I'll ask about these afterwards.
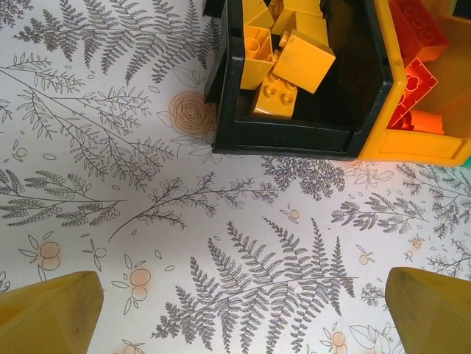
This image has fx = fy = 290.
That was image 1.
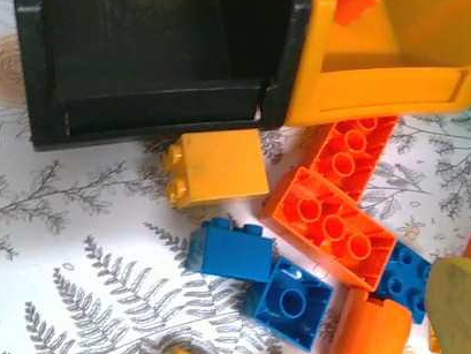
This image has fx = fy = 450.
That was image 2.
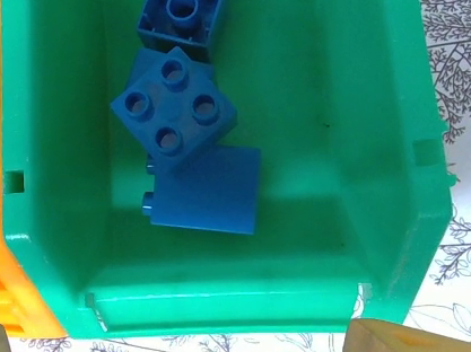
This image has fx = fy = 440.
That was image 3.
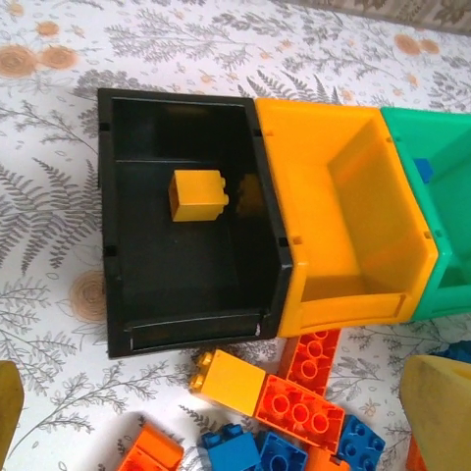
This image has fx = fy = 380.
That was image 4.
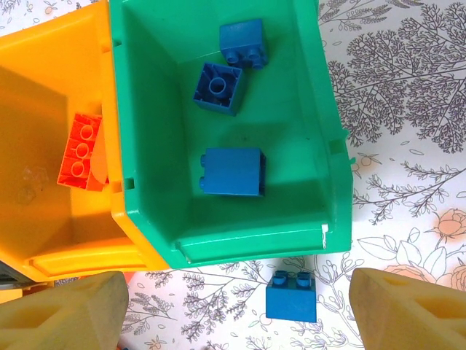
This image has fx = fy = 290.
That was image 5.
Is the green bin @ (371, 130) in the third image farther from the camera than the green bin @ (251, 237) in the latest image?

No.

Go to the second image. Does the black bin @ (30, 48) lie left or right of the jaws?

left

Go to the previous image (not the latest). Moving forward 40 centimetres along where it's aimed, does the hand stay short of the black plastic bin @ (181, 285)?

No.

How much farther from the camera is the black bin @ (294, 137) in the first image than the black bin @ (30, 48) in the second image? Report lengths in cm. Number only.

3.3

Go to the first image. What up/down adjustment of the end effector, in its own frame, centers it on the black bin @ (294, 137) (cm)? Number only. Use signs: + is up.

0.9

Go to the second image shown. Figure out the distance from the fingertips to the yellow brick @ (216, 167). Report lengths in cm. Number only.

11.5

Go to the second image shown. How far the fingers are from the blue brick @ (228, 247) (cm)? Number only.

10.7

